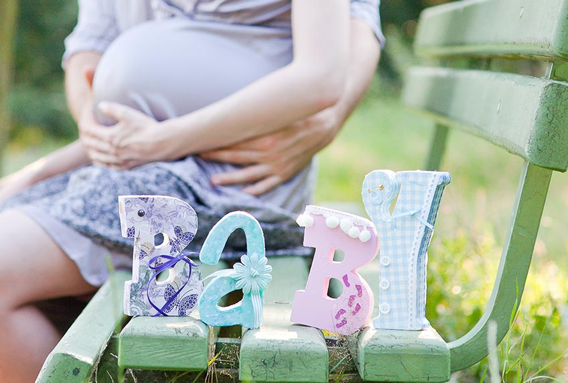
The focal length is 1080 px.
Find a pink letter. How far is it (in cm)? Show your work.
Position in the image: (344, 271)
Edge pixels: (333, 331), (339, 212)
Size in pixels = sqrt((339 - 333)^2 + (331 - 212)^2) = 119 px
Real size ≈ 10.6 cm
Distance from the camera = focal length * real size / size in pixels = 1080 * 10.6 / 119 = 96.2 cm
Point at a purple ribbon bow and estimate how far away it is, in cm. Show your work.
Position in the image: (163, 268)
Edge pixels: (152, 315), (180, 254)
Size in pixels = sqrt((180 - 152)^2 + (315 - 254)^2) = 67 px
Real size ≈ 6.1 cm
Distance from the camera = focal length * real size / size in pixels = 1080 * 6.1 / 67 = 98.3 cm
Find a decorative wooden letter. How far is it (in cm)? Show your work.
Position in the image: (404, 241)
Edge pixels: (401, 328), (405, 171)
Size in pixels = sqrt((405 - 401)^2 + (328 - 171)^2) = 157 px
Real size ≈ 13.8 cm
Distance from the camera = focal length * real size / size in pixels = 1080 * 13.8 / 157 = 94.9 cm
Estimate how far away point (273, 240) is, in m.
1.27
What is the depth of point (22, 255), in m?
1.11
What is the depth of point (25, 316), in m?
1.13
